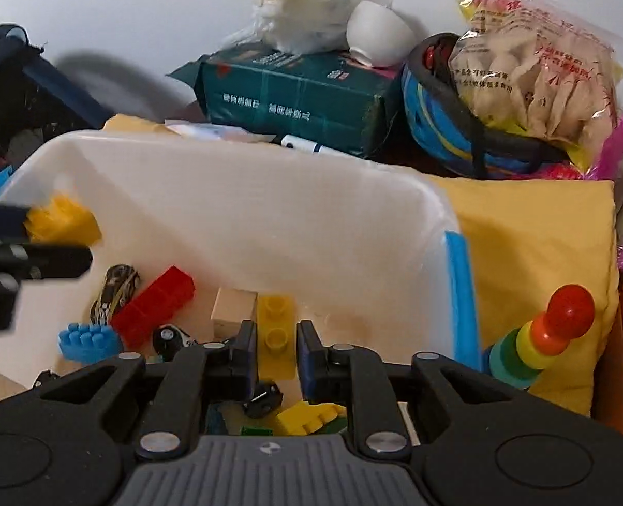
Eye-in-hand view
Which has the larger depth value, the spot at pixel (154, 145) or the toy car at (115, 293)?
the toy car at (115, 293)
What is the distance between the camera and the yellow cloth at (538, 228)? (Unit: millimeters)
293 millimeters
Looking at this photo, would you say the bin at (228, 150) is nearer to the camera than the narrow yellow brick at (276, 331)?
no
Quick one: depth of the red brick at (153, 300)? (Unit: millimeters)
268 millimeters
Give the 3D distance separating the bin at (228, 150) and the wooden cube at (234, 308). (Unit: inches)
4.3 inches
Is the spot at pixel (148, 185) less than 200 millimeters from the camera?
no
